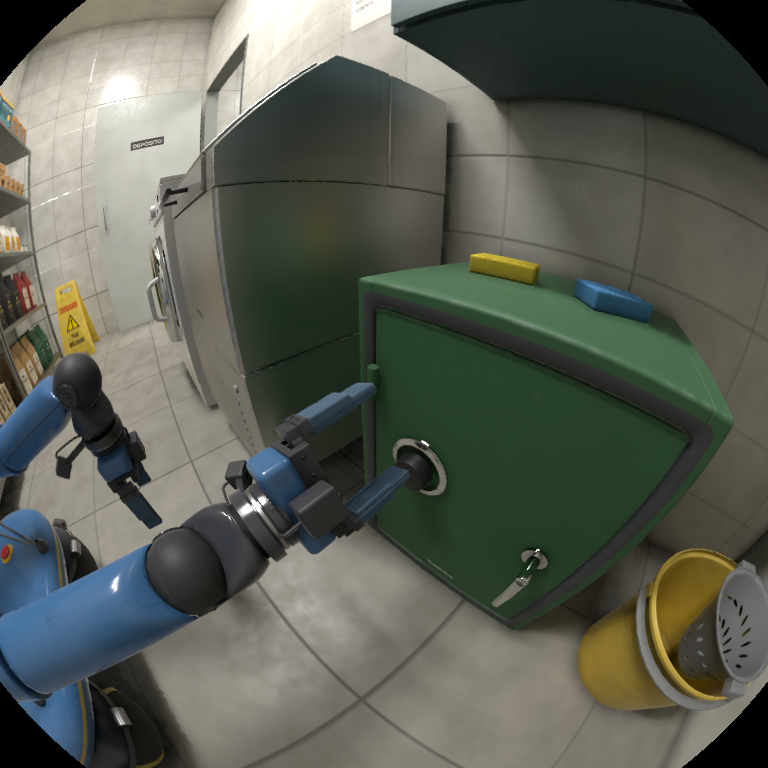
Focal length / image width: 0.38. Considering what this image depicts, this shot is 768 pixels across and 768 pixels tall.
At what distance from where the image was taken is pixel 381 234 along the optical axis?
51.7 cm

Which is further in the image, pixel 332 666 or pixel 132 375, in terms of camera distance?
pixel 132 375

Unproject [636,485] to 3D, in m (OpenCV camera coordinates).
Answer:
(0.228, 0.092, 0.184)

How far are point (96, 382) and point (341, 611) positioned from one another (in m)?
0.568

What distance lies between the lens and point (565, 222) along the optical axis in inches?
17.79

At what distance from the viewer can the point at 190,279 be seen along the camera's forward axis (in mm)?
538

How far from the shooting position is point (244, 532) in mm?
184

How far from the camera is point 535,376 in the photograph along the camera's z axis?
0.766 feet

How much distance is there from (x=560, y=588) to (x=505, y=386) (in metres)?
0.306

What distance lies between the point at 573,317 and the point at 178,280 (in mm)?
1005

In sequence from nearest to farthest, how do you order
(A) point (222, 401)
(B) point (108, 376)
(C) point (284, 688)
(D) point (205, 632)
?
(C) point (284, 688), (D) point (205, 632), (A) point (222, 401), (B) point (108, 376)

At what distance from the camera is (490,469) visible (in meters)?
0.311

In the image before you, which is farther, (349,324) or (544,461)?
(349,324)

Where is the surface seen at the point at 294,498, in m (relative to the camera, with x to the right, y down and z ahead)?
(-0.070, 0.090, 0.210)

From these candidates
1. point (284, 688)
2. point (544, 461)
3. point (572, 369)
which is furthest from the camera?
point (284, 688)

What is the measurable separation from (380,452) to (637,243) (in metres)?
0.624

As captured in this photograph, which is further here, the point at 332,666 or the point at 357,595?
the point at 357,595

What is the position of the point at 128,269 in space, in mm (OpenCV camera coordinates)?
(-2134, -956, 1651)

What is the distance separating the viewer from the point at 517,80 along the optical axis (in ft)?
0.952

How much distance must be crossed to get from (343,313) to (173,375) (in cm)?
119.0

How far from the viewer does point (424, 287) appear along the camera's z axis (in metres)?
0.305

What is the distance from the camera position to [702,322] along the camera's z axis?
0.308 meters

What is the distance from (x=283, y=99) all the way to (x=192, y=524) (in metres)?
0.534
